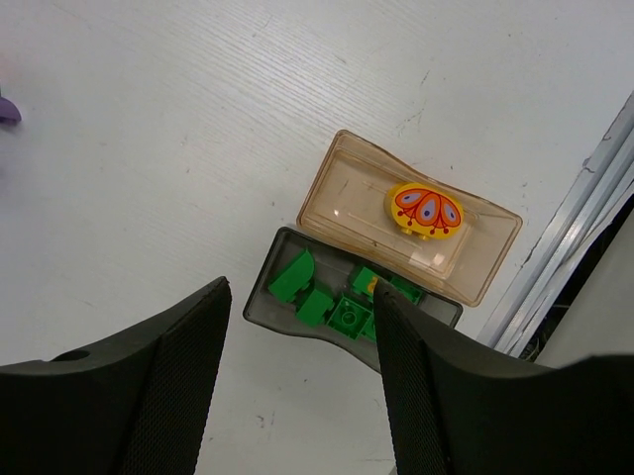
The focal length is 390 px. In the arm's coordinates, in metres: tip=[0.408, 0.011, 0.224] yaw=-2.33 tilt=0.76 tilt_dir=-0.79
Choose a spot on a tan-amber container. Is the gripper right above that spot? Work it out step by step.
Tan-amber container: at (342, 198)
Where the gripper would land: (303, 240)
Gap right in the picture ≈ 0.035 m
Gap up in the picture ≈ 0.032 m
Picture right, in the arm's axes = (cos(yaw), sin(yaw)) = (cos(-2.33), sin(-2.33)) = (-0.688, -0.725)
Picture up, in the arm's axes = (-sin(yaw), cos(yaw)) = (0.725, -0.688)
Move = gap right × picture right + gap up × picture up = 0.035 × (-0.688, -0.725) + 0.032 × (0.725, -0.688) = (-0.001, -0.047) m
New position = tip + move = (0.408, 0.011) + (-0.001, -0.047) = (0.407, -0.036) m
Length of the move = √((-0.001)² + (-0.047)²) = 0.047 m
Lined up (within 0.02 m)? 0.047 ≥ 0.02, so no
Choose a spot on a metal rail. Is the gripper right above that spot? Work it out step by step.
Metal rail: at (584, 209)
Where the gripper would land: (303, 240)
Gap right in the picture ≈ 0.276 m
Gap up in the picture ≈ 0.023 m
Picture right, in the arm's axes = (cos(yaw), sin(yaw)) = (cos(-2.33), sin(-2.33)) = (-0.688, -0.725)
Picture up, in the arm's axes = (-sin(yaw), cos(yaw)) = (0.725, -0.688)
Move = gap right × picture right + gap up × picture up = 0.276 × (-0.688, -0.725) + 0.023 × (0.725, -0.688) = (-0.173, -0.216) m
New position = tip + move = (0.408, 0.011) + (-0.173, -0.216) = (0.235, -0.205) m
Length of the move = √((-0.173)² + (-0.216)²) = 0.277 m
Lined up (within 0.02 m)? 0.277 ≥ 0.02, so no
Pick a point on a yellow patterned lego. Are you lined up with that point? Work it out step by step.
Yellow patterned lego: at (424, 211)
Where the gripper would land: (303, 240)
Gap right in the picture ≈ 0.100 m
Gap up in the picture ≈ 0.022 m
Picture right, in the arm's axes = (cos(yaw), sin(yaw)) = (cos(-2.33), sin(-2.33)) = (-0.688, -0.725)
Picture up, in the arm's axes = (-sin(yaw), cos(yaw)) = (0.725, -0.688)
Move = gap right × picture right + gap up × picture up = 0.100 × (-0.688, -0.725) + 0.022 × (0.725, -0.688) = (-0.053, -0.088) m
New position = tip + move = (0.408, 0.011) + (-0.053, -0.088) = (0.355, -0.077) m
Length of the move = √((-0.053)² + (-0.088)²) = 0.103 m
Lined up (within 0.02 m)? 0.103 ≥ 0.02, so no
